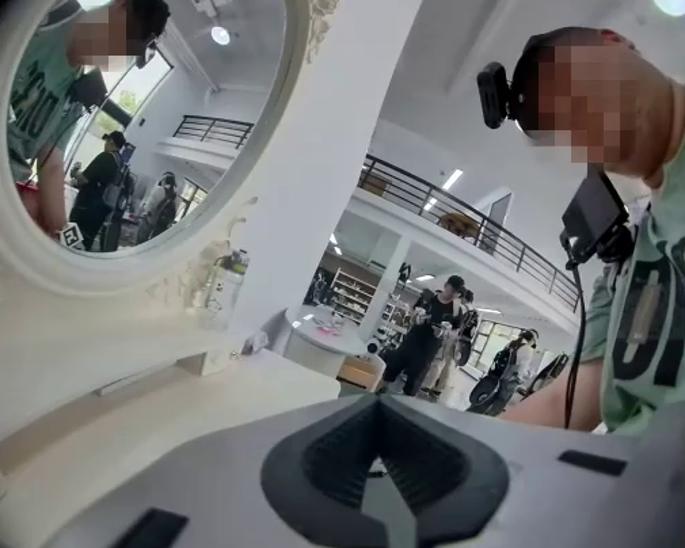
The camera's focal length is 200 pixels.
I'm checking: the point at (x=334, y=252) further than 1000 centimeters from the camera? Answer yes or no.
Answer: No.
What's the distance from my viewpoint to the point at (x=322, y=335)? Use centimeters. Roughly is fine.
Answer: About 117 centimeters.
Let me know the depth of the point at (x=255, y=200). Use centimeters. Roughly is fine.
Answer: About 52 centimeters.
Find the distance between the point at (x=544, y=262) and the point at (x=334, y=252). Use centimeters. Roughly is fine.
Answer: About 579 centimeters.
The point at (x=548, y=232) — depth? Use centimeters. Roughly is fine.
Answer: About 407 centimeters.
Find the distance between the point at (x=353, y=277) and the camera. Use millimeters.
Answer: About 5337 millimeters.
